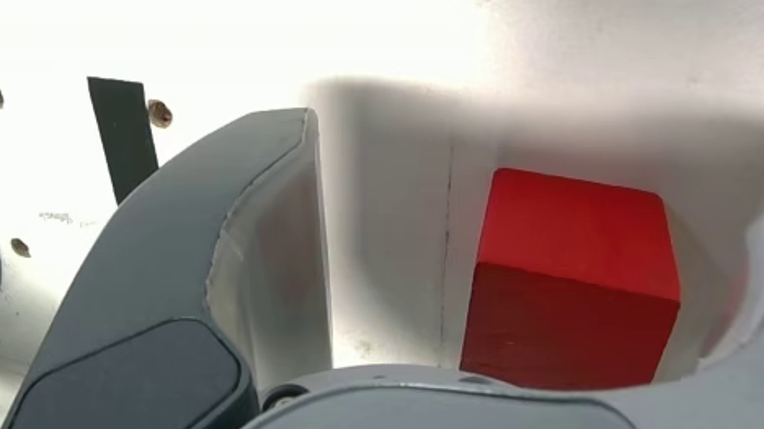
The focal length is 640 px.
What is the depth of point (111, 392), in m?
0.067
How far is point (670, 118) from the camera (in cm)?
14.4
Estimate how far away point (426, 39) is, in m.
0.154
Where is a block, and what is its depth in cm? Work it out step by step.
Position in the image: (573, 291)
Edge pixels: (476, 270), (679, 304)
Span in pixels = sqrt((679 - 476)^2 + (304 - 270)^2) = 206 px
Physical span: about 3.8 cm
Depth = focal length * physical span / span in pixels = 640 * 3.8 / 206 = 11.8 cm
